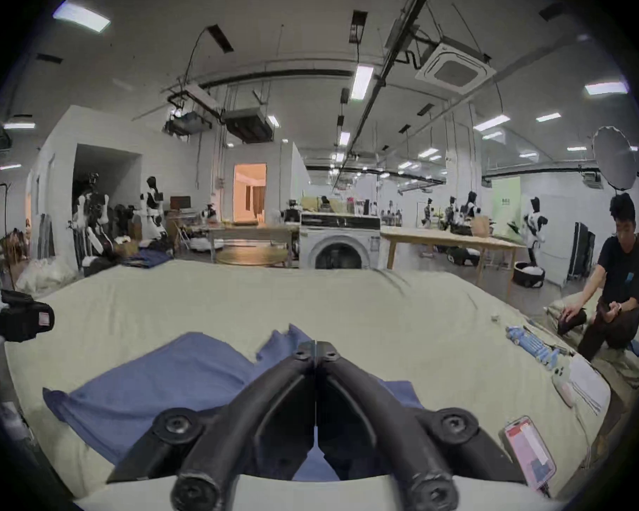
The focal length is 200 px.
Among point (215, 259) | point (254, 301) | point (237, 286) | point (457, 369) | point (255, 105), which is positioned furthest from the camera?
point (255, 105)

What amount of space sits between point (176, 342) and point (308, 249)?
113.8cm

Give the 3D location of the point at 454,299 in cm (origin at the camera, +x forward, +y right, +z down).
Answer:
(65.9, 53.0, 17.2)

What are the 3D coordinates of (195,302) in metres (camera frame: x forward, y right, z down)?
(0.557, -0.403, 0.154)

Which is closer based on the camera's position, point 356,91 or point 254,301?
point 254,301

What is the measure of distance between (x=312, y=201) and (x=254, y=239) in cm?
609.7

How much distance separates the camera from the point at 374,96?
3.505 meters

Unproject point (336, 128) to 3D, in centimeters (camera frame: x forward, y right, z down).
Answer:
(764.1, 78.2, -556.1)

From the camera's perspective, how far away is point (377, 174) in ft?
24.000

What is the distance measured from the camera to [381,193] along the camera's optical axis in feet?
24.039

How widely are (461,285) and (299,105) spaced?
326.27 inches

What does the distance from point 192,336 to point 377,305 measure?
547mm

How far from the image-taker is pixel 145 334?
0.351 metres

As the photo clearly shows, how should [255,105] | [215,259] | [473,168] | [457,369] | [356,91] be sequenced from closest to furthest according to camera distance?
1. [457,369]
2. [215,259]
3. [356,91]
4. [473,168]
5. [255,105]

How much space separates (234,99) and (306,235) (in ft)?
21.277

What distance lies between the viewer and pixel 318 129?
778.3cm

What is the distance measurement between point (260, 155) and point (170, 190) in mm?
2979

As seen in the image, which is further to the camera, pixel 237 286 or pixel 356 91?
pixel 356 91

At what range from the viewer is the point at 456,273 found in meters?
3.053

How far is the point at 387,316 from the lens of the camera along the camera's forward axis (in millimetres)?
555

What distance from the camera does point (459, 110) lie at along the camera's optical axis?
14.570ft

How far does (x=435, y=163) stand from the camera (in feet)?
22.406

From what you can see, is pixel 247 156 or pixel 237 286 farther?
pixel 247 156
